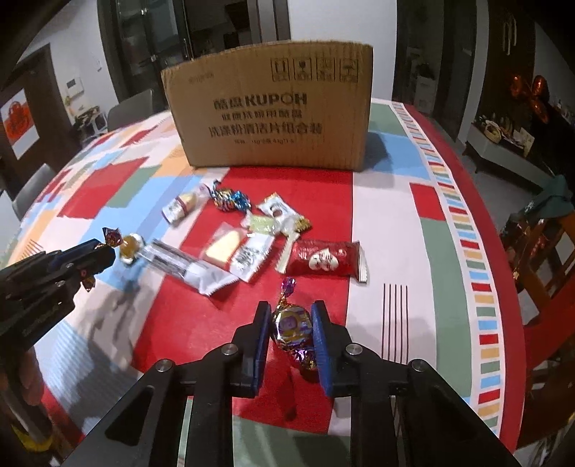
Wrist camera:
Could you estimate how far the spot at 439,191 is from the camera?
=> 22.3 cm
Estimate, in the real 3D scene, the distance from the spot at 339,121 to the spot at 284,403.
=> 24.8 cm
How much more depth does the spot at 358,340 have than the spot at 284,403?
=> 2.1 cm
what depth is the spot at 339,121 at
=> 19.8 cm
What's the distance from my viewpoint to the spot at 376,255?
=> 17.7 cm
